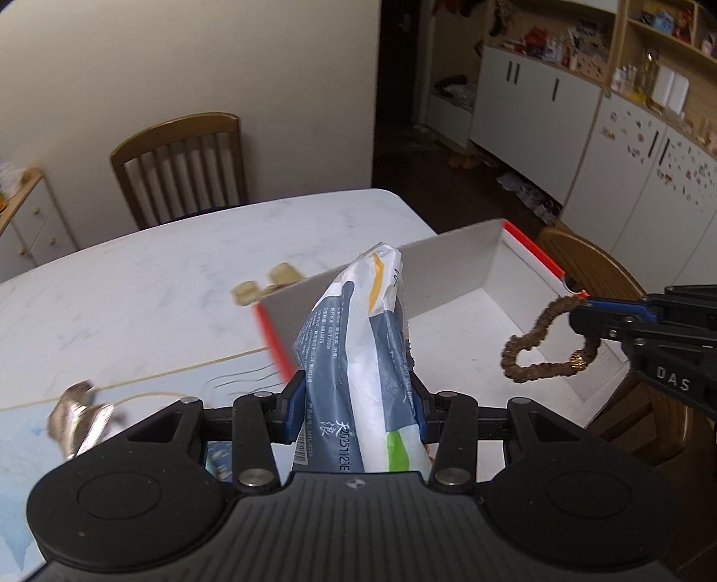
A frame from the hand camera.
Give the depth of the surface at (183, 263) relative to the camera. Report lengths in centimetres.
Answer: 44.1
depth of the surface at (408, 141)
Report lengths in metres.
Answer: 2.541
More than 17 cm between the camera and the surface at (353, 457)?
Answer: No
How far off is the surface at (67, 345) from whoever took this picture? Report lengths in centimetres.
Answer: 33.3
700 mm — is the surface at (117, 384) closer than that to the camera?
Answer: Yes
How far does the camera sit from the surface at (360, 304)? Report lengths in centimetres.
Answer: 12.6
